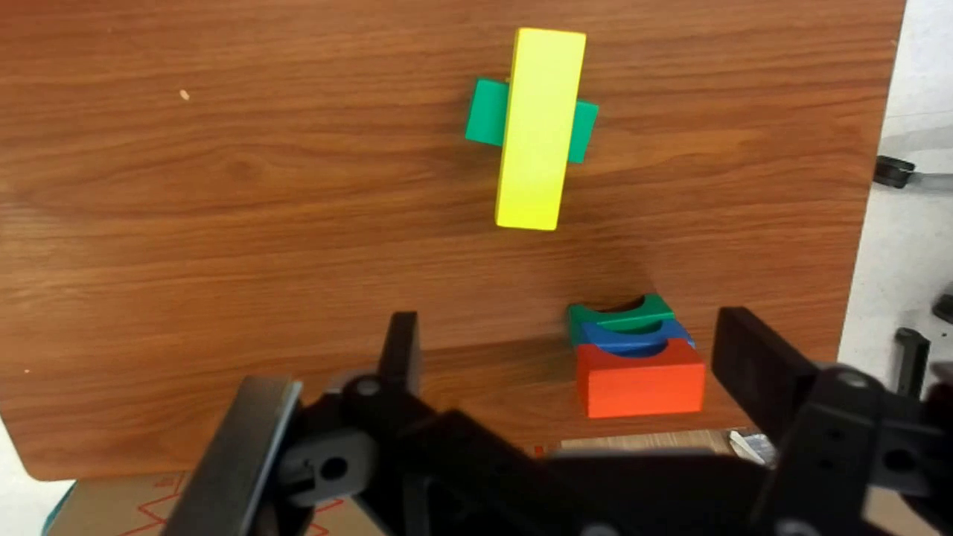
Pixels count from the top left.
<question>Which direction on screen, down or up, brings the long yellow bar to the green block at (x=630, y=321)?</question>
<answer>down</answer>
<question>Centring the green block at (x=630, y=321) horizontally in the frame: does it need to travel right or left?</question>
<answer>left</answer>
<question>Would a finger opening of 2 in be wide enough for the long yellow bar?</question>
<answer>yep</answer>
